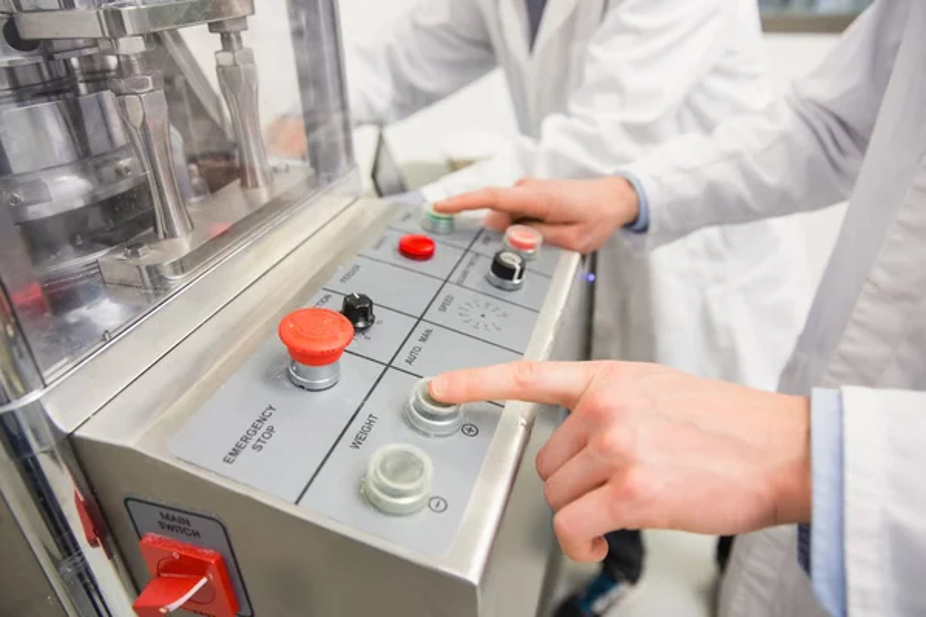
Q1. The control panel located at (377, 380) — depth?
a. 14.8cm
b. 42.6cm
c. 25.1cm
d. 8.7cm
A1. b

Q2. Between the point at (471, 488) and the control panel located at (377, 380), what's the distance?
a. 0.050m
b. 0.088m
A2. b

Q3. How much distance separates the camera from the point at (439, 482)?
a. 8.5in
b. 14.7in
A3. b

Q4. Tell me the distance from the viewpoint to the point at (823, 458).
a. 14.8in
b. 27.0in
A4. a

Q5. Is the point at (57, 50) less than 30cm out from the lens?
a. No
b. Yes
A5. a

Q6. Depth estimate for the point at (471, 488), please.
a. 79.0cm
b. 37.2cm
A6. b

